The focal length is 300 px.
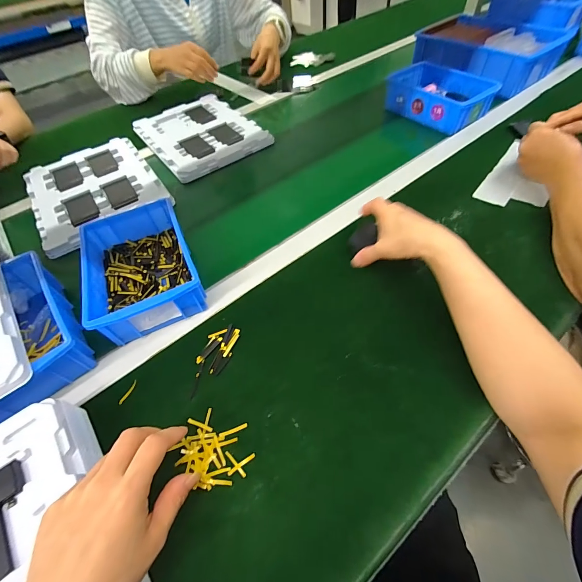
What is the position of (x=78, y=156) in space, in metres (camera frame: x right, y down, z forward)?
(-0.451, -0.286, 0.642)

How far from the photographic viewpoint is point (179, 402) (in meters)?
0.33

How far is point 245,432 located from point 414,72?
0.86m

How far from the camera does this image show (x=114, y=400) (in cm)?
34.4

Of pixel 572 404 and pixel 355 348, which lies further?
pixel 355 348

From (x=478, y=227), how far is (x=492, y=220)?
3.1 centimetres

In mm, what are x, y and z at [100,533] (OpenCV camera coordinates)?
(-123, 157, 196)

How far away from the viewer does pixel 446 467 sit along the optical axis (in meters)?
0.28

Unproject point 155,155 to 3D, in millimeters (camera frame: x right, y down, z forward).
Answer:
(-296, -294, 658)

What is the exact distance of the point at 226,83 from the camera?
84.2 centimetres

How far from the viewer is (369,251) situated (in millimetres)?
403

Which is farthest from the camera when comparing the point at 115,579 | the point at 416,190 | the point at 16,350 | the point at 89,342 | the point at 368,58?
the point at 368,58

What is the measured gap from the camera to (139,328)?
0.38m

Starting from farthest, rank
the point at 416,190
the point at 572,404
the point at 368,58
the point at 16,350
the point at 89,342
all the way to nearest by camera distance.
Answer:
the point at 368,58, the point at 416,190, the point at 89,342, the point at 16,350, the point at 572,404

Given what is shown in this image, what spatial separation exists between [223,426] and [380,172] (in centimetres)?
62.7

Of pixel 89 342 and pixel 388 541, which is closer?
pixel 388 541

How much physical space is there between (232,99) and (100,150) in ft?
1.25

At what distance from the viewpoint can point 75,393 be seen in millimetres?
349

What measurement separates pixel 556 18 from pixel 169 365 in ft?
3.86

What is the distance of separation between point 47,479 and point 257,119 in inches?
37.09

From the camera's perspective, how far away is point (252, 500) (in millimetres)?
277

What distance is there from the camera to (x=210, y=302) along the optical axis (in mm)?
415

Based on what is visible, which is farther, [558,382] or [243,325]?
[243,325]
